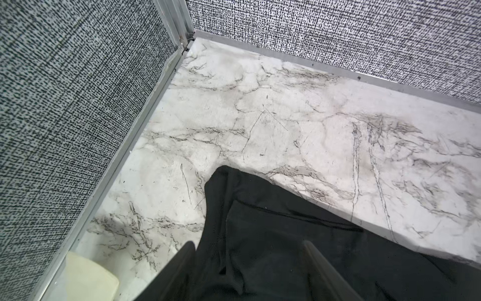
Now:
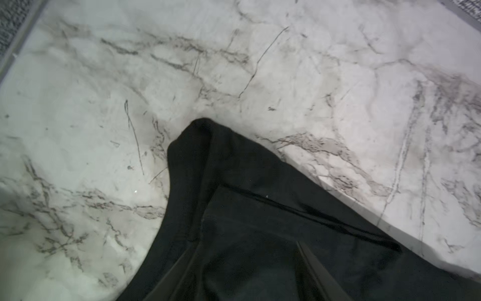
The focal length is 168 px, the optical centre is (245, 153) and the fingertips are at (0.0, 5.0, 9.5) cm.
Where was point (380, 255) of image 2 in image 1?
[350, 238]
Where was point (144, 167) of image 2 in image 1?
[191, 199]
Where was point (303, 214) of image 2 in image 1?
[290, 216]
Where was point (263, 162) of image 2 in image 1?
[260, 186]
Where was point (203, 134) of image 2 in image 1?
[223, 175]
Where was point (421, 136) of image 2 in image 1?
[365, 155]
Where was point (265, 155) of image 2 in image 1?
[261, 182]
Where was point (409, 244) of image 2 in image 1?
[382, 234]
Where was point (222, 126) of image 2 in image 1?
[234, 168]
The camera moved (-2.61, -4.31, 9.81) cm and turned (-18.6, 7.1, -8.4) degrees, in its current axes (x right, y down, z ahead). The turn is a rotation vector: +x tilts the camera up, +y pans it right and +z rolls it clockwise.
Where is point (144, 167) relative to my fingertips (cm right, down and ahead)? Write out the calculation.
Same point in image 1: (191, 199)
Lens distortion: small, but non-square pixels can throw off triangulation
Depth by eye ≈ 14.9 cm
Right of the camera = (x - centre x) · depth / focal length = (144 - 245) · 14.9 / 168 = -9.0 cm
Down from the camera = (y - centre y) · depth / focal length = (167 - 153) · 14.9 / 168 = 1.2 cm
From the fingertips = (right, down, depth) - fingertips = (-9.0, 1.2, 14.9) - (0.0, 5.0, 9.5) = (-9.0, -3.8, 5.4) cm
Is that point where the fingertips would close? no
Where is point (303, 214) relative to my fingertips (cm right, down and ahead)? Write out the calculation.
Same point in image 1: (290, 216)
Lens distortion: small
Without the rotation = (290, 216) rotated by (18.6, -7.1, 8.4) degrees = (261, 162)
Parallax in y = 162 - 214 = -52 px
Pixels from centre = 162 - 153 = 9 px
Depth = (focal length · move down - pixels from centre · move ahead) / parallax = (168 · (-4.31) - 9 · 9.81) / (-52) = (-724.08 - 88.29) / (-52) = -812.37 / (-52) = 15.6 cm
Right of the camera ≈ 5.4 cm
Down from the camera ≈ 5.3 cm
From the fingertips = (right, down, depth) - fingertips = (5.4, 5.3, 15.6) - (0.0, 5.0, 9.5) = (5.4, 0.3, 6.1) cm
Is that point where the fingertips would close? no
